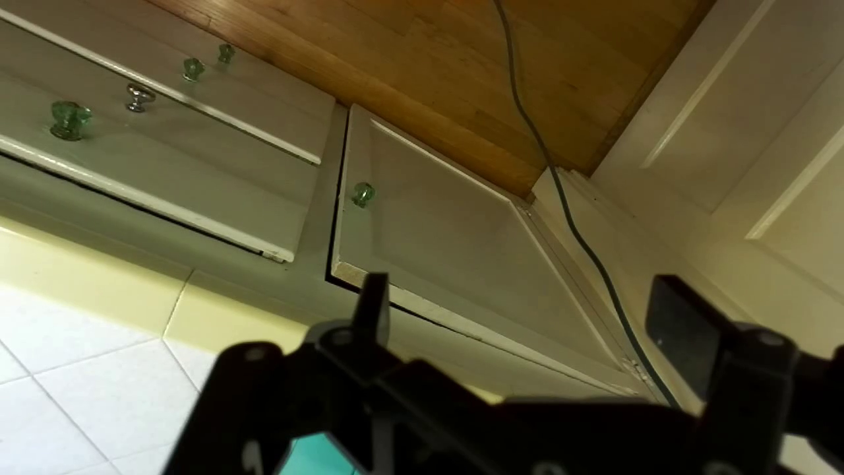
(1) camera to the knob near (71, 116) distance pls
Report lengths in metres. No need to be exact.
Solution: 0.44 metres.
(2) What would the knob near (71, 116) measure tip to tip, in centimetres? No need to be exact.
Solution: 3 centimetres.
